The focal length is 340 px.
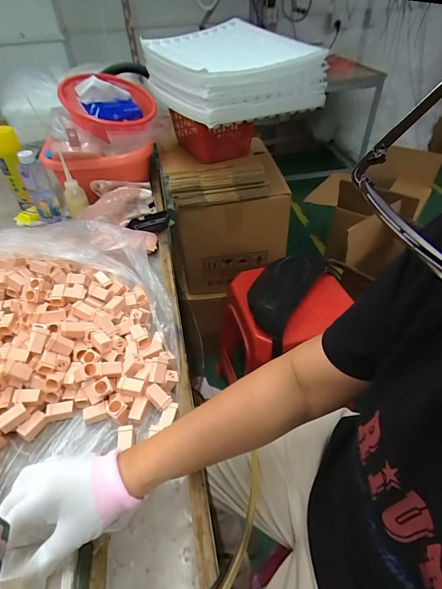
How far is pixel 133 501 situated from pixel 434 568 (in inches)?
9.55

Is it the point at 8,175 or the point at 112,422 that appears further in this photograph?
the point at 8,175

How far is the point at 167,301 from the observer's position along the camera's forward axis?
565 millimetres

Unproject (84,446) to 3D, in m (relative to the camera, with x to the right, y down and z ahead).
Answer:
(-0.182, 0.203, 0.449)

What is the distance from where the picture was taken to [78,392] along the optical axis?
48.1 cm

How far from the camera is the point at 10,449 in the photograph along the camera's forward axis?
44.9 centimetres

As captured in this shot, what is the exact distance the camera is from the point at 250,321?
0.832 metres

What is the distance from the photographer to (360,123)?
6.639 ft

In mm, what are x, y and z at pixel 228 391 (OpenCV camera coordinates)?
(9, 113, 393)

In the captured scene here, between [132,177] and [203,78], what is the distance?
0.321m

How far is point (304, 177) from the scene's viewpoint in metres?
2.058

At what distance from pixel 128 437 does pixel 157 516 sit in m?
0.099

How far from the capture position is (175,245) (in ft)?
3.182

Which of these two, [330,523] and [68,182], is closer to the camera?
[330,523]

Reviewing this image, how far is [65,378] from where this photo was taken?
48.7 centimetres

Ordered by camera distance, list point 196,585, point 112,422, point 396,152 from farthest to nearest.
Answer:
point 396,152 → point 112,422 → point 196,585

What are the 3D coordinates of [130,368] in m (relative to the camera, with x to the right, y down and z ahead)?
(-0.131, 0.106, 0.483)

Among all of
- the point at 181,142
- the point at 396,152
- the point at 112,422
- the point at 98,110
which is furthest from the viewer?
the point at 396,152

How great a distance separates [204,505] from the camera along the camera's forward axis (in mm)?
374

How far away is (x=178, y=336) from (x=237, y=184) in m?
0.482

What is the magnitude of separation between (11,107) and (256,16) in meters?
1.482

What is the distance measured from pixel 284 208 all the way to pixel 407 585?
0.822m
